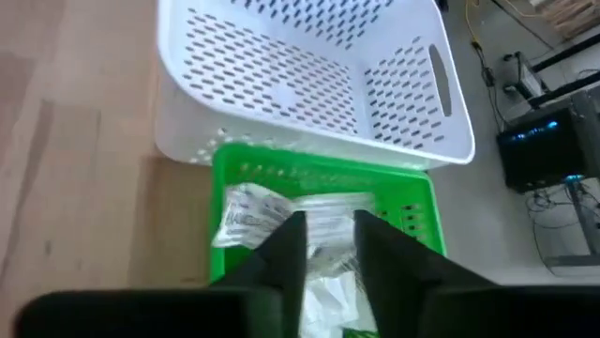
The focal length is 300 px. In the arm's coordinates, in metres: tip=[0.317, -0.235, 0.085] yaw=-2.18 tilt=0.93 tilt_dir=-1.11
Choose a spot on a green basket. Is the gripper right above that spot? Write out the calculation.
Green basket: at (296, 174)
Going straight down, the gripper lands at: (238, 253)
Error right in the picture ≈ 0.013 m
Error up in the picture ≈ 0.038 m
Picture right, in the arm's axes = (cos(yaw), sin(yaw)) = (cos(-2.18), sin(-2.18)) = (-0.572, -0.820)
Picture up, in the arm's axes = (-sin(yaw), cos(yaw)) = (0.820, -0.572)
Move = error right * picture right + error up * picture up = 0.013 * (-0.572, -0.820) + 0.038 * (0.820, -0.572) = (0.024, -0.032) m
Goal = tip + move = (0.317, -0.235) + (0.024, -0.032) = (0.341, -0.267) m
Length of the move = sqrt(0.024^2 + (-0.032)^2) = 0.040 m
Lined up (within 0.02 m)? 0.040 >= 0.02, so no
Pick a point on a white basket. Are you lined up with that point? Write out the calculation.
White basket: at (317, 76)
Going straight down, the gripper lands at: (238, 253)
Error right in the picture ≈ 0.052 m
Error up in the picture ≈ 0.151 m
Picture right, in the arm's axes = (cos(yaw), sin(yaw)) = (cos(-2.18), sin(-2.18)) = (-0.572, -0.820)
Picture up, in the arm's axes = (-sin(yaw), cos(yaw)) = (0.820, -0.572)
Move = error right * picture right + error up * picture up = 0.052 * (-0.572, -0.820) + 0.151 * (0.820, -0.572) = (0.094, -0.129) m
Goal = tip + move = (0.317, -0.235) + (0.094, -0.129) = (0.411, -0.364) m
Length of the move = sqrt(0.094^2 + (-0.129)^2) = 0.160 m
Lined up (within 0.02 m)? 0.160 >= 0.02, so no
